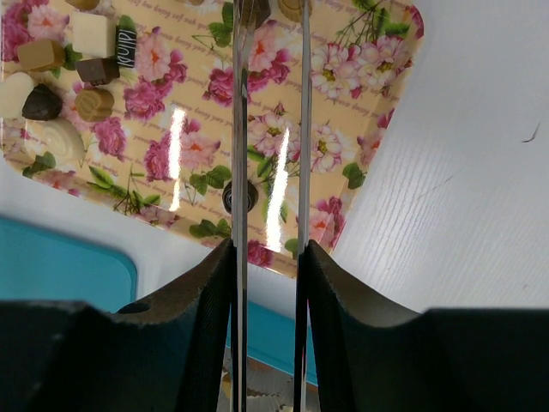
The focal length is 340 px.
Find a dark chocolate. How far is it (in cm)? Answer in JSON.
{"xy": [43, 105], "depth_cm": 25.9}
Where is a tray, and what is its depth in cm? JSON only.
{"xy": [155, 165], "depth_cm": 28.0}
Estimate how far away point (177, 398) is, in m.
0.065
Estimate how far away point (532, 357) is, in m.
0.031
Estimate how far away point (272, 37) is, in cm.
23.4
